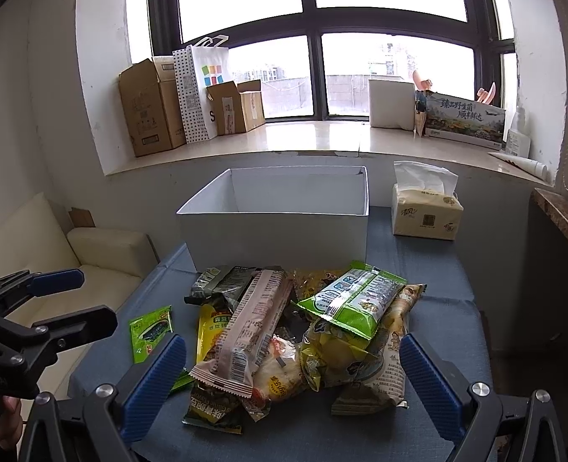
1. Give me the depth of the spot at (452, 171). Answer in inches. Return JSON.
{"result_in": 19.0}
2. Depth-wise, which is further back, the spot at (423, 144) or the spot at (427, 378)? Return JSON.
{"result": "spot at (423, 144)"}
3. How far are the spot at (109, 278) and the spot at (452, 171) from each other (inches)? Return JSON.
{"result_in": 48.4}
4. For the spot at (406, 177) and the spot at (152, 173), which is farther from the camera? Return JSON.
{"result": "spot at (152, 173)"}
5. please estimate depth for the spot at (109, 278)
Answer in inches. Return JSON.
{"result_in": 35.0}
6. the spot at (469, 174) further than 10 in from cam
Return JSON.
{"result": true}
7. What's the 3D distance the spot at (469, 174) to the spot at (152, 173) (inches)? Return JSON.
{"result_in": 34.8}
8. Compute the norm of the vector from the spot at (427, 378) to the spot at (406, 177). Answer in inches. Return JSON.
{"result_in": 17.8}
